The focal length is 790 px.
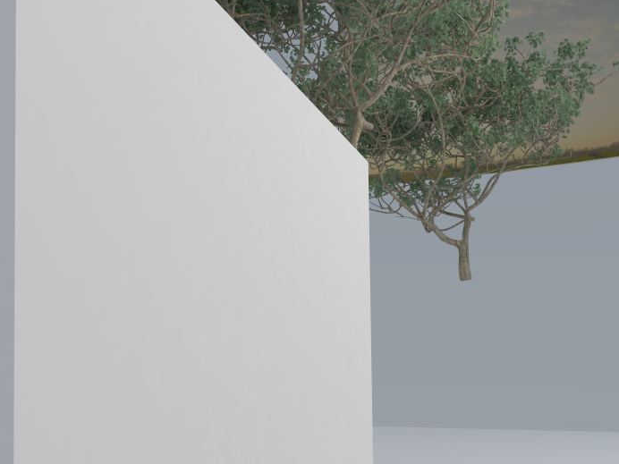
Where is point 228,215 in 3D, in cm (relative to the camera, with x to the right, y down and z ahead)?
(-31, -6, 306)

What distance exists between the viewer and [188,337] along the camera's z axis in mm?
2631

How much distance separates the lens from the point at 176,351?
2.54 m

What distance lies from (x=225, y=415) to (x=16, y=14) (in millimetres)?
1648

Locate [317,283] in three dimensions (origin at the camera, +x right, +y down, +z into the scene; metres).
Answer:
(0.05, 0.29, 4.33)

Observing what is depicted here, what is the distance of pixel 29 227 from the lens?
1.81 m

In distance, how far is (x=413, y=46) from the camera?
1294 cm

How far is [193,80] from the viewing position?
280 cm

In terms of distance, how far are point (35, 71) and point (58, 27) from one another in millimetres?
172

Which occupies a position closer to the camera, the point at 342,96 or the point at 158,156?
the point at 158,156

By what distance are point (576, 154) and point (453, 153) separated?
115 inches

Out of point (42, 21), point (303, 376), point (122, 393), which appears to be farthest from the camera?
point (303, 376)

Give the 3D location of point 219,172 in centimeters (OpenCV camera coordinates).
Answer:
(-34, -22, 299)

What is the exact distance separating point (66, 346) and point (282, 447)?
1.85 metres

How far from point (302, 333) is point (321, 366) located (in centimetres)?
42

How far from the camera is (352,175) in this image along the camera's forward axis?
211 inches

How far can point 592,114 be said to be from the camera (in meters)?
18.0

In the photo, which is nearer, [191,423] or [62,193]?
[62,193]

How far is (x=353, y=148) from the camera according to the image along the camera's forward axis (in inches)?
214

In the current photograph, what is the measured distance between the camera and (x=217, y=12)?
306 cm

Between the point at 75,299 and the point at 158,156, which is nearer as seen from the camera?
the point at 75,299

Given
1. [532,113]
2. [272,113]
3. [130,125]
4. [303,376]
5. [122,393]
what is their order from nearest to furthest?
[122,393], [130,125], [272,113], [303,376], [532,113]

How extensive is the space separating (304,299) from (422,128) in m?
10.8
